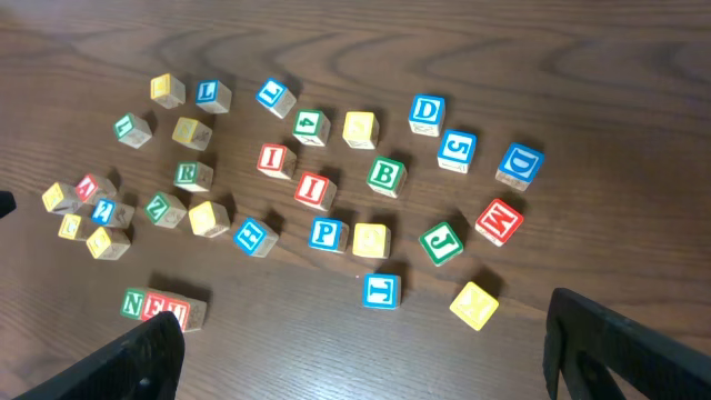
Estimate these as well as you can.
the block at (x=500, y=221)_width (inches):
1.2
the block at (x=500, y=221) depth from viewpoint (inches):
12.4
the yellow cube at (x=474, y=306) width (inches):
1.2
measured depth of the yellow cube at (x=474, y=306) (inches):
12.0
